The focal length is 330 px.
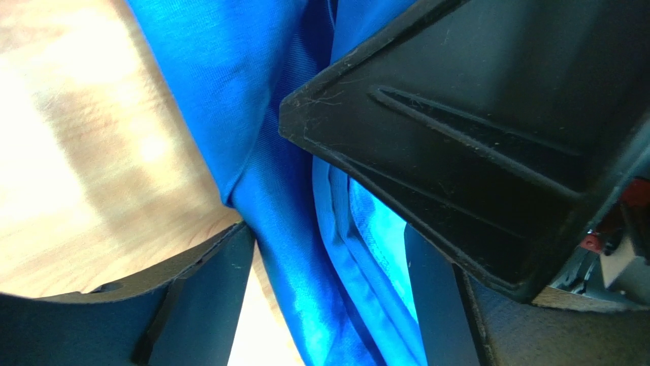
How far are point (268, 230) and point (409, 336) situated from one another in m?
0.097

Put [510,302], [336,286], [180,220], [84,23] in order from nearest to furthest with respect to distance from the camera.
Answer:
[510,302] < [84,23] < [180,220] < [336,286]

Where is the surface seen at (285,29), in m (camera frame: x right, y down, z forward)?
(-0.016, -0.058, 0.121)

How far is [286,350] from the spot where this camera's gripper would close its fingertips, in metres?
0.090

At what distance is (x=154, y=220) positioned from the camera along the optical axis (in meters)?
0.131

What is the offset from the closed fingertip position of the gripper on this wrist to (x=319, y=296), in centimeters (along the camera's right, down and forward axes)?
(-0.4, 3.2, 0.4)

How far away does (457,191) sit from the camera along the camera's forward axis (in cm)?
7.1

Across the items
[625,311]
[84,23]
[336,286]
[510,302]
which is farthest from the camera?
[336,286]

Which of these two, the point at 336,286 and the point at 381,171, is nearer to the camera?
the point at 381,171

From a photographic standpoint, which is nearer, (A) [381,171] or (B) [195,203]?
(A) [381,171]

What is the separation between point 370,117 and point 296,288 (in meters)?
0.096

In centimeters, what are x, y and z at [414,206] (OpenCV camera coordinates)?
(2.0, 0.5, 7.7)

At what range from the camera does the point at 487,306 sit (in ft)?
0.230

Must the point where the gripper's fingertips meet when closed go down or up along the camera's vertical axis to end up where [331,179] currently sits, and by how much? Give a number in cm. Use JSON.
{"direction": "up", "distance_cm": 2.2}

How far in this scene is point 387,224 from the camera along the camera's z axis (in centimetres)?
16.8

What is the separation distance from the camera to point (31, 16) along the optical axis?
0.316 feet

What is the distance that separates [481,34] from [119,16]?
0.362 ft

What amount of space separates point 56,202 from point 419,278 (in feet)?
0.430

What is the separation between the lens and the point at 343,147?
0.088 m

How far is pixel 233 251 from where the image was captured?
11.6 cm

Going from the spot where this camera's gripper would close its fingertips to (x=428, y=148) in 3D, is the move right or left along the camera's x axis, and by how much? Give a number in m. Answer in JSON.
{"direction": "right", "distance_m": 0.022}

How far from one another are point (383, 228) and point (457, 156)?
0.104 m

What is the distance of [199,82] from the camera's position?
0.116 meters

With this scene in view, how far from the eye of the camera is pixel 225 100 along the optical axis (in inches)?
4.75

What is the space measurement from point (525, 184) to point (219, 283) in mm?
86

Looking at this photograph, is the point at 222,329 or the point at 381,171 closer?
the point at 381,171

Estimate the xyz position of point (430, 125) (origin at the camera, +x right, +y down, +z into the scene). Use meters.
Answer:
(0.021, -0.013, 0.069)
